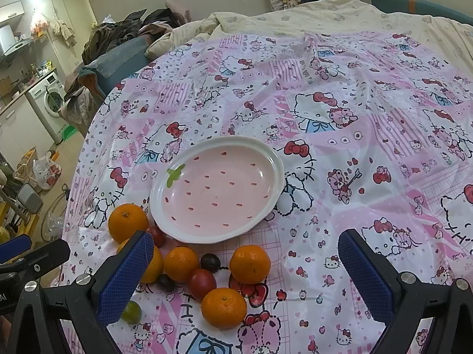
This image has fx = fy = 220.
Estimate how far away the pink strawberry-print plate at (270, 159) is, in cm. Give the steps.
Real size ≈ 19.6 cm
Edge pixels: (156, 223), (278, 156)
Apparent size = √((278 - 156)² + (223 - 156)²) = 139 px
Distance from the camera = focal length · real size / apparent size = 220 · 19.6 / 139 = 31.0 cm
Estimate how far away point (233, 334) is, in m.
0.175
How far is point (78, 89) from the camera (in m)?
0.774
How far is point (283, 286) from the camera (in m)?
0.204
